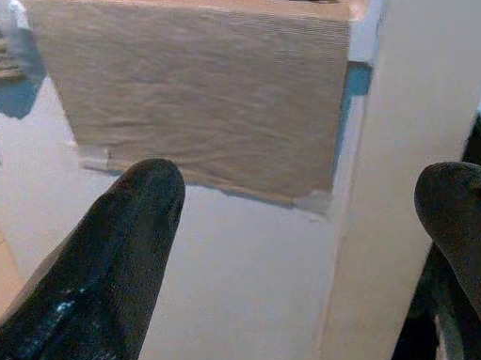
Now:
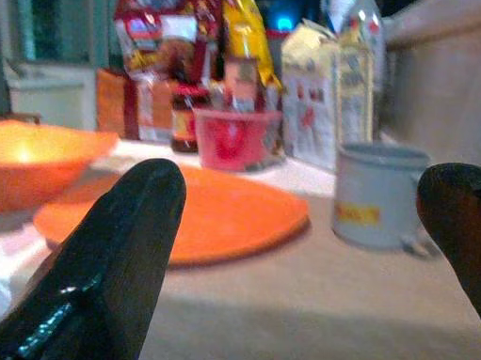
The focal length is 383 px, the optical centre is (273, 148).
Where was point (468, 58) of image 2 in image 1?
out of view
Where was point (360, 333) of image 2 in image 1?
[239, 26]
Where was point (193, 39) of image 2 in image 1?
out of view
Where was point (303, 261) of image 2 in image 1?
[223, 0]
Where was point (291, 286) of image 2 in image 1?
[203, 5]
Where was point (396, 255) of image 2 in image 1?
[299, 1]
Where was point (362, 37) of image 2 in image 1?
out of view
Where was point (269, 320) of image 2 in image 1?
[180, 18]
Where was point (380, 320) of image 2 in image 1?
[253, 16]
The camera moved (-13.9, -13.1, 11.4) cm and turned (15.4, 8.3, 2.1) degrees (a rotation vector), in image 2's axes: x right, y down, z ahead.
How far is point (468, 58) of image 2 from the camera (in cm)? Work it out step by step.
Same point in image 1: out of view, so can't triangulate
Depth by eye ≈ 39.5 cm
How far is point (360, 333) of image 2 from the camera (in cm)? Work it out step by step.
Same point in image 1: (239, 26)
Lens distortion: small
With the camera's turn undone = (239, 26) rotated by (-15.4, -8.3, -2.1) degrees = (182, 134)
Disparity in y = 134 - 333 = -199 px
Pixels from centre = 134 - 148 = -14 px
Depth = (focal length × move down - pixels from centre × move ahead) / disparity = (383 × (-13.1) - (-14) × 11.4) / (-199) = (-5017.3 - (-159.6)) / (-199) = -4857.7 / (-199) = 24.4 cm
